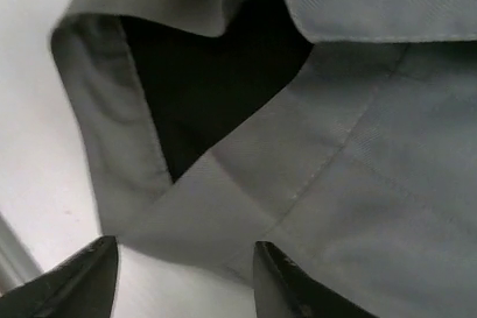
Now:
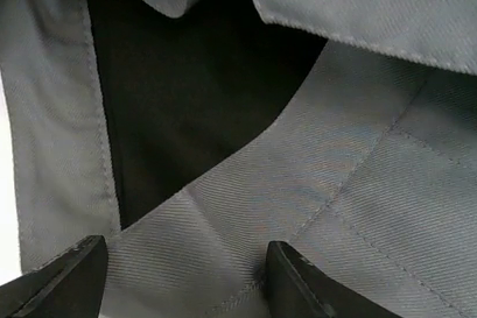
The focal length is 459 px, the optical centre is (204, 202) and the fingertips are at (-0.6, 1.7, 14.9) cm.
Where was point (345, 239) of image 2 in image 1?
[356, 175]
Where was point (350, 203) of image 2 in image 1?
[359, 144]
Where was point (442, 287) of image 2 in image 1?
[442, 205]
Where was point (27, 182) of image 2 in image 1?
[99, 171]
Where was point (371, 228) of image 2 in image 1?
[378, 163]
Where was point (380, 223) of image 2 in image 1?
[386, 157]
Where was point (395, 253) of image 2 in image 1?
[400, 182]
